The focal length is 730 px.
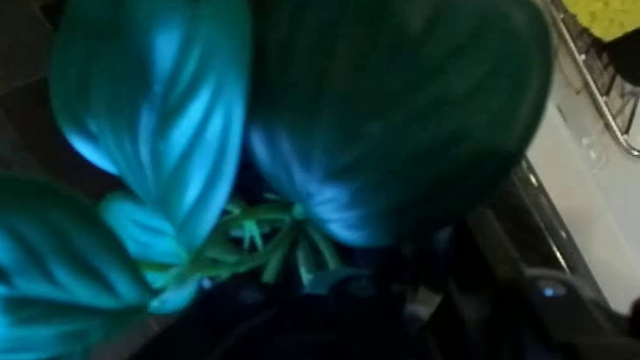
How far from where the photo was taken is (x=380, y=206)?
5.12 inches

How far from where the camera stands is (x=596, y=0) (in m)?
0.326

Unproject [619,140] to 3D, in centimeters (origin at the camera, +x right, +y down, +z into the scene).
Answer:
(14.8, -1.9, 36.7)

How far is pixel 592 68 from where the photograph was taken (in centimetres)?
36.5

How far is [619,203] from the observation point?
0.366 m

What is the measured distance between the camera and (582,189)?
1.142ft

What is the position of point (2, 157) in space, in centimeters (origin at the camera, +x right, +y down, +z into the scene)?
(-13.4, -0.9, 30.2)

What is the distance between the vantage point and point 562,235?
33.6 centimetres

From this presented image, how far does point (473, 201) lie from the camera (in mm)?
134

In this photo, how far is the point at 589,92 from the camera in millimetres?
363

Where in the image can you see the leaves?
(162, 88)
